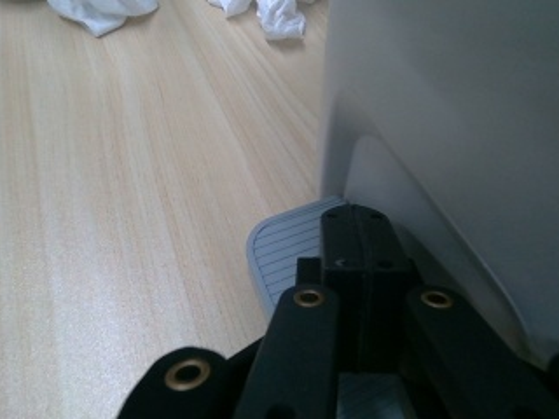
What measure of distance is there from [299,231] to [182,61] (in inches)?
6.08

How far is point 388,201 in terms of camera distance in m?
0.088

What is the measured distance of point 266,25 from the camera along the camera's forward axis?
21.7 cm

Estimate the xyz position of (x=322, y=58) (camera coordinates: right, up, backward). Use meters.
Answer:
(0.025, 0.087, -0.218)

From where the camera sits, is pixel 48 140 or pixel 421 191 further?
pixel 48 140

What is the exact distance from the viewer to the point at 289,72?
8.23 inches

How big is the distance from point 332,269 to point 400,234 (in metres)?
0.028

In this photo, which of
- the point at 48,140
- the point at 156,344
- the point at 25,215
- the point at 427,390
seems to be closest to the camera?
the point at 427,390

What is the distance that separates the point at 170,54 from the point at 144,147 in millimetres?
71

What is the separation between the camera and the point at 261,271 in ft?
0.297

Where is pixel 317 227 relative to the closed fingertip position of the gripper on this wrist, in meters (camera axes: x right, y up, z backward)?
(-0.009, 0.002, 0.014)

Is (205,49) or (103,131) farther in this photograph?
(205,49)

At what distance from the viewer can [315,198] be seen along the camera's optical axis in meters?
0.159

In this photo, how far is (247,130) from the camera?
0.597 ft

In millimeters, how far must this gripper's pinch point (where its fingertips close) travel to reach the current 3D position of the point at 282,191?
55

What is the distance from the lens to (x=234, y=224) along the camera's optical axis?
0.151 m

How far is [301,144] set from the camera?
0.581 feet

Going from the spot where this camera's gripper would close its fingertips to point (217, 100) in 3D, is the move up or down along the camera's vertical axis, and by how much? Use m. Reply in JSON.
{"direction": "up", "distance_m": 0.061}

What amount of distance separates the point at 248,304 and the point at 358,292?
6.7cm

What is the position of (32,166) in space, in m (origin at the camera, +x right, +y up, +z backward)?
(-0.102, 0.018, -0.166)

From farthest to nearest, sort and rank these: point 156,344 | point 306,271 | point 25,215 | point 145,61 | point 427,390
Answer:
point 145,61
point 25,215
point 156,344
point 306,271
point 427,390

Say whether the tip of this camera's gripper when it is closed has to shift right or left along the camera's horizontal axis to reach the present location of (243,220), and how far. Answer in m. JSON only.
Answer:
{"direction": "left", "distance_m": 0.032}

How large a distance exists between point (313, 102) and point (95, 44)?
126mm

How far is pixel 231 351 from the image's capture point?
123 mm

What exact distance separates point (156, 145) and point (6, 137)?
2.52 inches

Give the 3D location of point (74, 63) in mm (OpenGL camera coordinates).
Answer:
(-107, 76, -207)

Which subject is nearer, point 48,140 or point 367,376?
point 367,376
